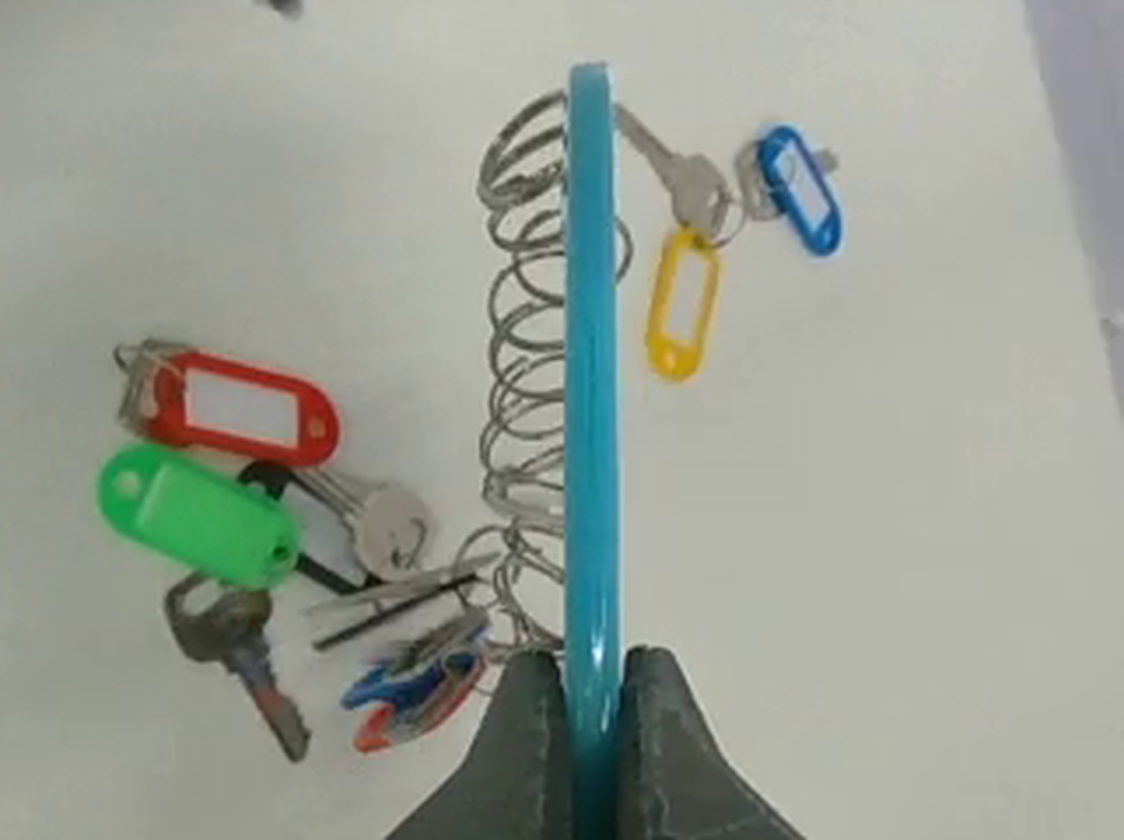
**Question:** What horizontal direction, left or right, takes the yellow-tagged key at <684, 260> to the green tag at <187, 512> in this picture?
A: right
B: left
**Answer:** B

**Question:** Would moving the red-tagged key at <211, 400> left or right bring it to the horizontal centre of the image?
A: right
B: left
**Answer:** A

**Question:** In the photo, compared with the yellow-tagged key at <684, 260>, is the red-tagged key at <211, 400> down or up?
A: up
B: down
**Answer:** B

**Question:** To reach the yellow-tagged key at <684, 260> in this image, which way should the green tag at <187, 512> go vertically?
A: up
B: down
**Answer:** A

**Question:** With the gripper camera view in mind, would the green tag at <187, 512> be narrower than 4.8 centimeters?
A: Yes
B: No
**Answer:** A

